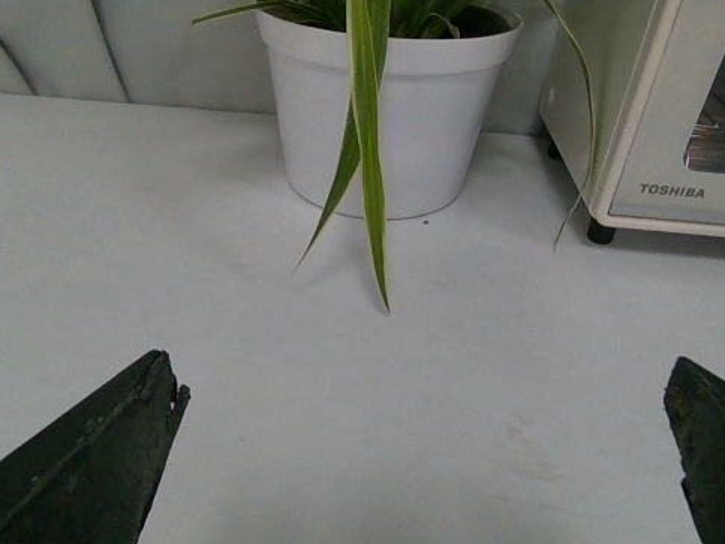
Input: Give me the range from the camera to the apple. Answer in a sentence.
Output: I can't tell, because I don't see any apple.
Input: How far is the spot at pixel 129,424 from where the picture was taken? Answer in a sentence.
Output: It's about 8.2cm away.
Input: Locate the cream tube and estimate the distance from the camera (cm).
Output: This photo doesn't show any cream tube.
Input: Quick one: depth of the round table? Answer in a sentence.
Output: There isn't a round table in this view.
Input: Locate an oven and estimate the distance from the camera (cm).
Output: 659,107, 32.8cm
